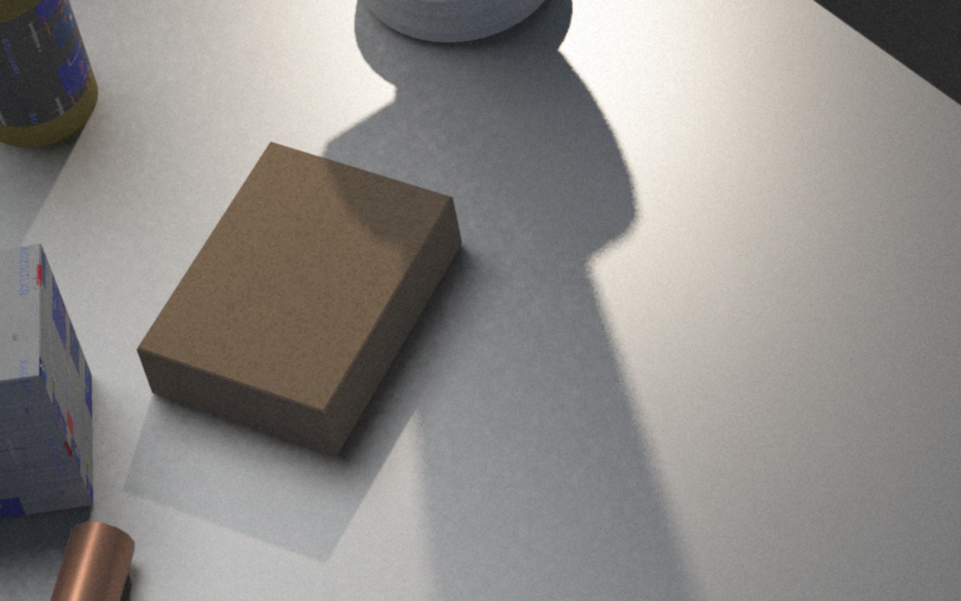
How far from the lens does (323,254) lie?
1272 millimetres

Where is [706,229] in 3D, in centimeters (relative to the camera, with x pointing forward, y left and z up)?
(129.8, -9.7, 3.1)

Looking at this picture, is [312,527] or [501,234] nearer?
[312,527]

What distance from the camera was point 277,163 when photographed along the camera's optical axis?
1305 millimetres

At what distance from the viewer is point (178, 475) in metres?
1.253

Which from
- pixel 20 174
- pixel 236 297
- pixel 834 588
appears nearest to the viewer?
pixel 834 588

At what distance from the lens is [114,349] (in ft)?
4.255

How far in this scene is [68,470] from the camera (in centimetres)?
122.7

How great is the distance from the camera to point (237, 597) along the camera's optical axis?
1214mm

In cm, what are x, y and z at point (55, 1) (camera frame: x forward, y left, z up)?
(132.2, 18.7, 13.1)

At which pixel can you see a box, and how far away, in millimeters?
(301, 297), 1259 millimeters

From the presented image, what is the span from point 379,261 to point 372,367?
1.79 inches

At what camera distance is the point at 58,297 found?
4.056 feet

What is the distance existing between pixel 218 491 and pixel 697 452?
0.652 ft

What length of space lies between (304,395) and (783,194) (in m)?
0.233

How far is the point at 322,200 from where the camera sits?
1.290m

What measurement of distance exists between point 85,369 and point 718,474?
0.273m

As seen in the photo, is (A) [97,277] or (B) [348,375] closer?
(B) [348,375]
